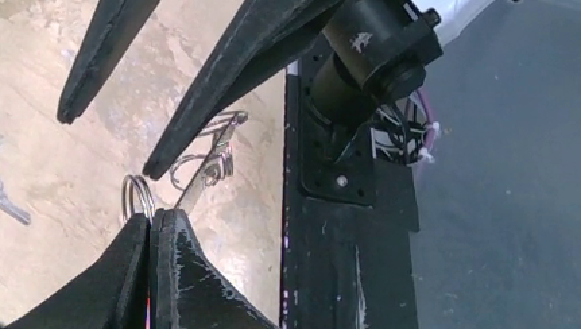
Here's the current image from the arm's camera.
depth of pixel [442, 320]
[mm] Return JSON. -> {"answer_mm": 504}
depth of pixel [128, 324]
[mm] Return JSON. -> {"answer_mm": 85}
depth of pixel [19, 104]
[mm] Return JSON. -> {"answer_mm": 444}
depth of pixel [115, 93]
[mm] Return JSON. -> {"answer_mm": 485}
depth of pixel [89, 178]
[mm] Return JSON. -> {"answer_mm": 439}
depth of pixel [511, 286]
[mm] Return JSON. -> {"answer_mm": 550}
